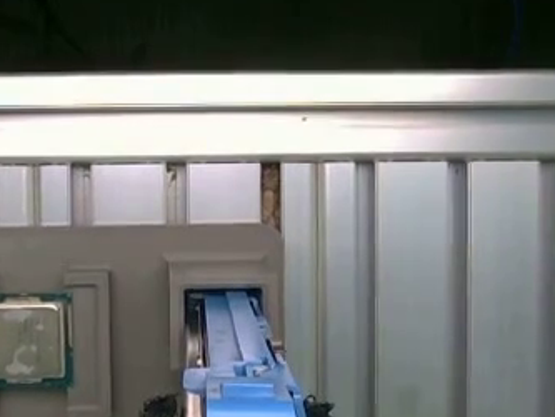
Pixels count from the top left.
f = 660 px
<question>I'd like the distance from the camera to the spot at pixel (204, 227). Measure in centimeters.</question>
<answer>27.0 centimeters</answer>
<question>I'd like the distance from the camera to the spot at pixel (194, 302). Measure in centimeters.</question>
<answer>24.6 centimeters</answer>
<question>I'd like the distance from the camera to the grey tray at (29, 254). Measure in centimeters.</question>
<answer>25.5 centimeters</answer>
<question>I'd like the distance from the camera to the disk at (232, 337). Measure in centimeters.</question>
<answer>19.5 centimeters</answer>
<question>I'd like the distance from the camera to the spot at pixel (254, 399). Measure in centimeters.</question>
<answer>14.0 centimeters</answer>
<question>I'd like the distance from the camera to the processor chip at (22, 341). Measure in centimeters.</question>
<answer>24.7 centimeters</answer>
